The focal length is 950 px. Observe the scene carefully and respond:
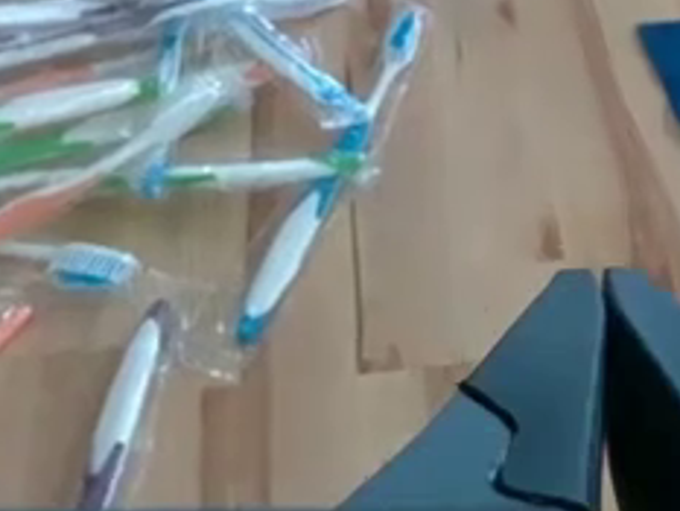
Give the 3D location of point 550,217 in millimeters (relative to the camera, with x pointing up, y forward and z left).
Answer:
(16, 405, -91)

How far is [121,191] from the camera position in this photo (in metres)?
0.42

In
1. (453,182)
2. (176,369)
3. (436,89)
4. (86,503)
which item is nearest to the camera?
(86,503)

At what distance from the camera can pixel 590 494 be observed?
62 mm

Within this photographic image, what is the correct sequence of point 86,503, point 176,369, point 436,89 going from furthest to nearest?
point 436,89 → point 176,369 → point 86,503

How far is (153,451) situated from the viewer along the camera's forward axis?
0.36m

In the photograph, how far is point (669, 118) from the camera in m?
0.43

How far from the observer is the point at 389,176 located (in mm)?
423

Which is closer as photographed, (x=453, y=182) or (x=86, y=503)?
(x=86, y=503)

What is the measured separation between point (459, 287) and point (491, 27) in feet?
0.51

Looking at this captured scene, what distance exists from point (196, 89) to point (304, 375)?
0.13m

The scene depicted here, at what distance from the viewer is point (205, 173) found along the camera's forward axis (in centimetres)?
40.7

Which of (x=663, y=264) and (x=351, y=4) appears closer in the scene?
(x=663, y=264)

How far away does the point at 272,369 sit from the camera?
0.38 m

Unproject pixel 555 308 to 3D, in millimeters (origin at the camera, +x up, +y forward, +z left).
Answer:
(-5, 92, -21)

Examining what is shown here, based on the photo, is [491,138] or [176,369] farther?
[491,138]

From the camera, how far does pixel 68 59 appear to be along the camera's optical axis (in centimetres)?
45.2

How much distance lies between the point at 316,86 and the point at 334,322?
114 mm

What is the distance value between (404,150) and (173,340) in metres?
0.13

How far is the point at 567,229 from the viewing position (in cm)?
40.1

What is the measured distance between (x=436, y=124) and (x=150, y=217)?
5.14 inches

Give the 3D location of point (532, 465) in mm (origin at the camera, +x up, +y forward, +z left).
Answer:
(-14, 64, -13)

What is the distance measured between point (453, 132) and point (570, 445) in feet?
1.24
